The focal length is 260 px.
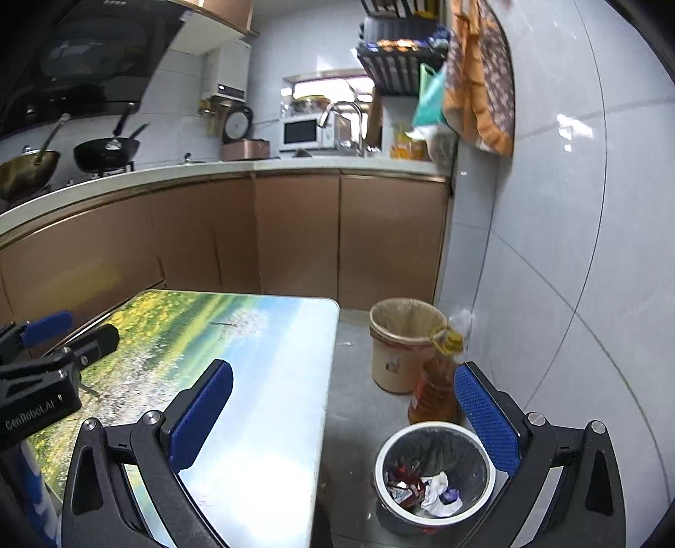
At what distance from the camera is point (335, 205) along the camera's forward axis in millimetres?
1101

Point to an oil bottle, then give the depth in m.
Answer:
(435, 392), 0.666 m

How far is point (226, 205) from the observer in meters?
1.014

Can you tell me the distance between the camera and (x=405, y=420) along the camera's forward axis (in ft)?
2.581

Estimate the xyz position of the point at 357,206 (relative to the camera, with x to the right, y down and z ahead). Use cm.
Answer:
(5.9, -34.6, 107.6)

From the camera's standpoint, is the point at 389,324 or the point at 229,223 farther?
the point at 229,223

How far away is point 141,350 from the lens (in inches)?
15.09

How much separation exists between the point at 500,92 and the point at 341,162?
0.702 meters

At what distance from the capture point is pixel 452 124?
632 mm

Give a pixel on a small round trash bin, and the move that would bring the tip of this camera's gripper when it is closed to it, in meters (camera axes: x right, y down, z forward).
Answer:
[447,451], offset (0.241, 0.346, 0.353)

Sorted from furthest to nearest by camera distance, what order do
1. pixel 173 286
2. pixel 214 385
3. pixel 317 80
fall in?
pixel 317 80, pixel 173 286, pixel 214 385

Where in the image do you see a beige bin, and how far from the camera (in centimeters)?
(392, 367), 84.1 centimeters

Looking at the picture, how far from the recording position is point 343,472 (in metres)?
0.609

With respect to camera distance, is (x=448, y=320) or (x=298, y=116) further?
(x=298, y=116)

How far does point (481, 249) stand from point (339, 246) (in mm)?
620

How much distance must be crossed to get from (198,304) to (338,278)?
0.765 metres

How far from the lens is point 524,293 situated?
1.558 feet

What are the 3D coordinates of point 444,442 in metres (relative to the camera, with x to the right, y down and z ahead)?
(0.228, 0.352, 0.484)

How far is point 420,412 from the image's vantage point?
722mm

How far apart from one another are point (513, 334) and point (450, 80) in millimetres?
737
